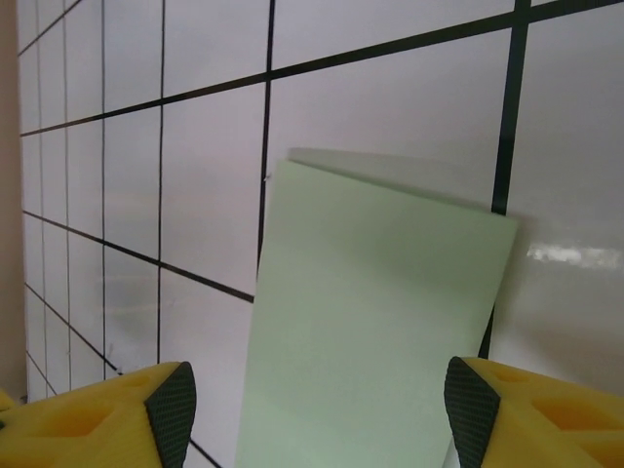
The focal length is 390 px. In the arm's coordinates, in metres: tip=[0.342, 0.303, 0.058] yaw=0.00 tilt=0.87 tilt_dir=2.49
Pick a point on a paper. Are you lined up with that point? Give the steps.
Paper: pixel (371, 322)
Where the gripper would land if it went straight down: (412, 344)
Offset right in the picture ≈ -0.015 m
Offset up in the picture ≈ 0.006 m
Picture right, in the arm's axes = (cos(yaw), sin(yaw)) = (cos(0.00), sin(0.00)) = (1.000, 0.000)
Picture up, in the arm's axes = (-sin(yaw), cos(yaw)) = (0.000, 1.000)
Move = offset right × picture right + offset up × picture up = -0.015 × (1.000, 0.000) + 0.006 × (0.000, 1.000) = (-0.015, 0.006) m
Goal = tip + move = (0.342, 0.303) + (-0.015, 0.006) = (0.327, 0.309) m
Distance to move = √((-0.015)² + 0.006²) = 0.016 m
Lined up (within 0.02 m)? 0.016 < 0.02, so yes
